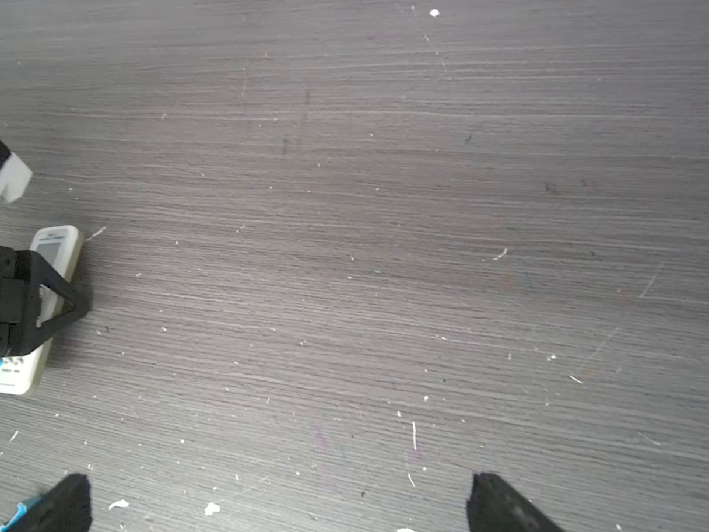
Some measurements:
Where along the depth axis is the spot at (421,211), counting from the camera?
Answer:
32.1cm.
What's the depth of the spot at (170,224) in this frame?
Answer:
32.4cm.
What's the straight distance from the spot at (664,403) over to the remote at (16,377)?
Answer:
45.3cm.
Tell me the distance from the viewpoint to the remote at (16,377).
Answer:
26.2cm.
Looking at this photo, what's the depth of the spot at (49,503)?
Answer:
6.9cm.
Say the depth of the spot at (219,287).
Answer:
30.9cm.
